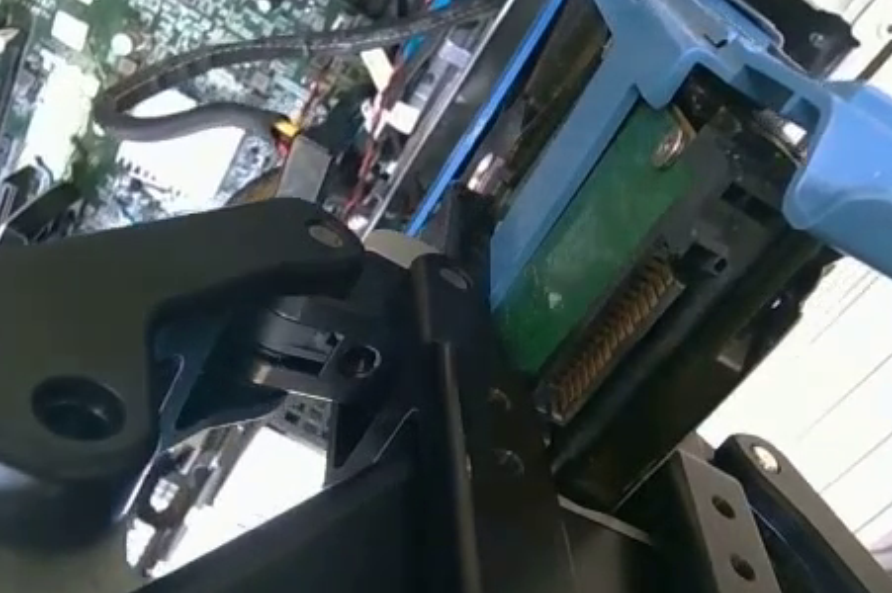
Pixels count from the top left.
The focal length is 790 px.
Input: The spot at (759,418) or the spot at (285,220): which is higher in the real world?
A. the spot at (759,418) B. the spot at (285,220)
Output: B
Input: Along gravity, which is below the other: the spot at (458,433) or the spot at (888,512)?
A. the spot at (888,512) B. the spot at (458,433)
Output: A
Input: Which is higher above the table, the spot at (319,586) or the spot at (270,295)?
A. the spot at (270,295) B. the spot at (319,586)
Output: B
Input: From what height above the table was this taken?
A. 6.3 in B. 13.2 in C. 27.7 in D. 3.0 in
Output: B
